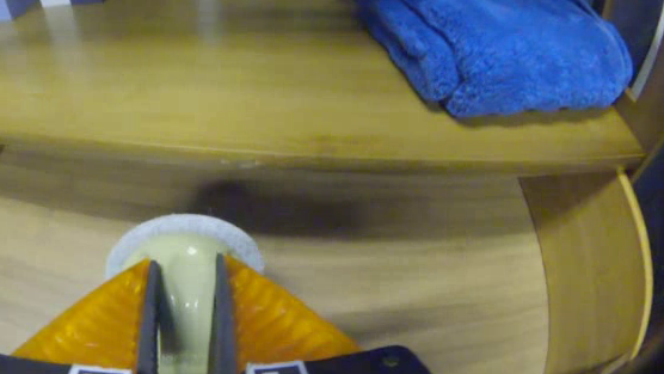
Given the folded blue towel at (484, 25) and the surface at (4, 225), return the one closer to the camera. the folded blue towel at (484, 25)
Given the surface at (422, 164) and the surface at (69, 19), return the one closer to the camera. the surface at (422, 164)
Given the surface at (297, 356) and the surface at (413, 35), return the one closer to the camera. the surface at (297, 356)
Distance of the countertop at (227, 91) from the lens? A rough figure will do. approx. 19cm
